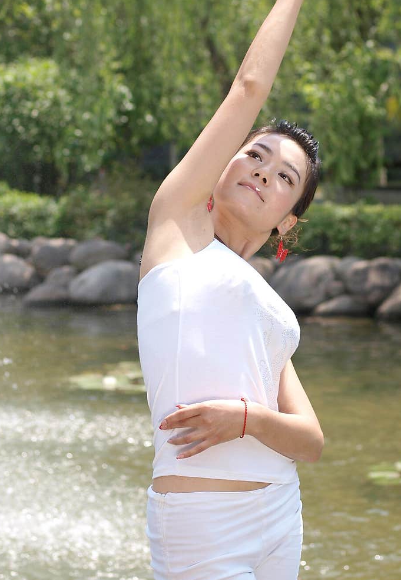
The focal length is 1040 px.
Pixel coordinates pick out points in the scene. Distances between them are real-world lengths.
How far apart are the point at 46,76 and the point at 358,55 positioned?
501 centimetres

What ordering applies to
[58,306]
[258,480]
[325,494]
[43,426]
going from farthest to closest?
[58,306]
[43,426]
[325,494]
[258,480]

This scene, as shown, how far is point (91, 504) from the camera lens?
4872mm

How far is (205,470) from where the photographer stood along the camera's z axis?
175 centimetres

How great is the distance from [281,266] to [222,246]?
31.4 ft

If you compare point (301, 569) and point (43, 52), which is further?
point (43, 52)

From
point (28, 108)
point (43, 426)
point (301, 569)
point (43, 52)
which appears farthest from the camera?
point (43, 52)

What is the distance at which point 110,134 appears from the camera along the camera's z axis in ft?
45.2

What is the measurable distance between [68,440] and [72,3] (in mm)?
9285

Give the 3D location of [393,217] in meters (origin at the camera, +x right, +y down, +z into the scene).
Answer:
(2.10, -0.78, 11.25)

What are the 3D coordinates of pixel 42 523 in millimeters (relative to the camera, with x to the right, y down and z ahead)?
(-703, 1034, 4653)

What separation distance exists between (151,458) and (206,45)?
7.36 m

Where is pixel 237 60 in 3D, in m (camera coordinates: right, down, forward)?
(0.42, -2.60, 11.71)

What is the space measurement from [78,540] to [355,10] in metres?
8.63

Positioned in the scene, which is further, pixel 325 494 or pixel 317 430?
pixel 325 494

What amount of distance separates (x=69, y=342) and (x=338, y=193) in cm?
557

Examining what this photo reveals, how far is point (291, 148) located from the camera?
1962mm

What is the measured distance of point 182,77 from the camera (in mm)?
11771

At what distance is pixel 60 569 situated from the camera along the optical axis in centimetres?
409

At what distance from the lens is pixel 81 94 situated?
12.4 m

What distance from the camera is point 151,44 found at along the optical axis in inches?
478

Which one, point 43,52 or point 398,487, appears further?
point 43,52

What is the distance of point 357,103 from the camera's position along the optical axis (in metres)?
11.2
